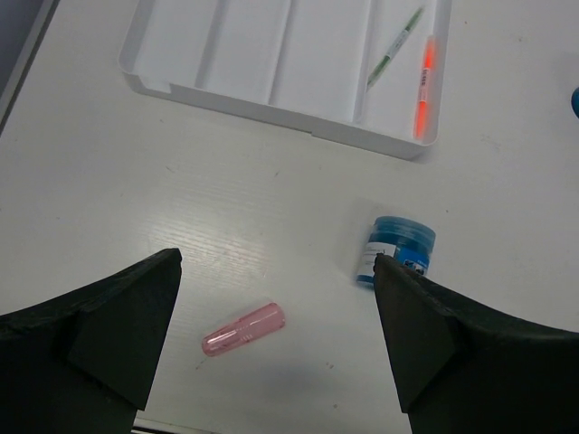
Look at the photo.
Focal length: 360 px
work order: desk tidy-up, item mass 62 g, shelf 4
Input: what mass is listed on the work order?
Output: the work order lists a mass of 62 g.
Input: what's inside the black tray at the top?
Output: the tray is white, not black
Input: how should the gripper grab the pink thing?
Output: close the jaws gently across its narrow width near the middle, since it might roll.
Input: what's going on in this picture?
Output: a gripper is over a pale tabletop with a pink cylinder, a blue see-through container with a label, and a divided white tray holding a green and an orange stick-like item.
Input: For this image, determine the depth of the point at column 398, row 249. In centimetres, please. No need to be exact. Don't use digits.
Output: Thirty-four centimetres.
